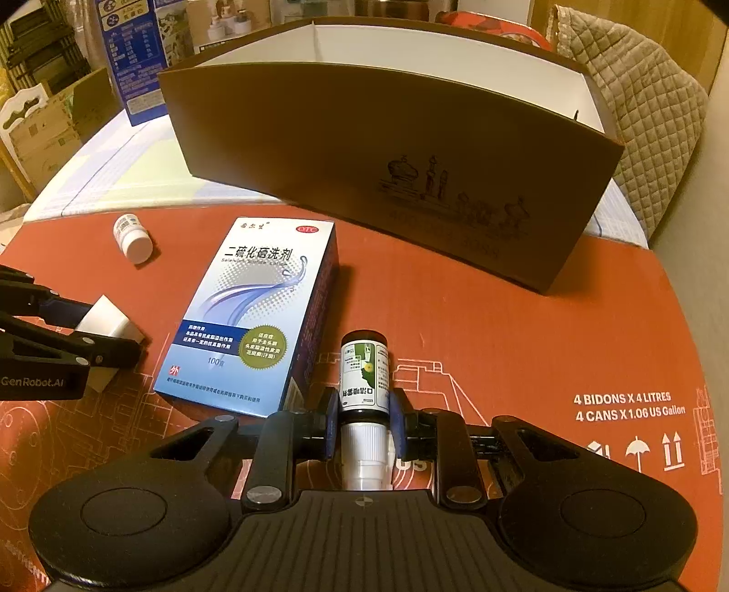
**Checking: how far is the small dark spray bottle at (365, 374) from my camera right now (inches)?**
approximately 5.5 in

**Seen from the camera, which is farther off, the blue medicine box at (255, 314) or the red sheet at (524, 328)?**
the red sheet

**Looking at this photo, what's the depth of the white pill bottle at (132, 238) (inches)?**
approximately 8.6 in

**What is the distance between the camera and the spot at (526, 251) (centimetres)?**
approximately 19.1 cm

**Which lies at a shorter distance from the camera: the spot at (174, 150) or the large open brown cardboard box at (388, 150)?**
the large open brown cardboard box at (388, 150)

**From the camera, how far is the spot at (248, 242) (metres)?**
approximately 0.186 m

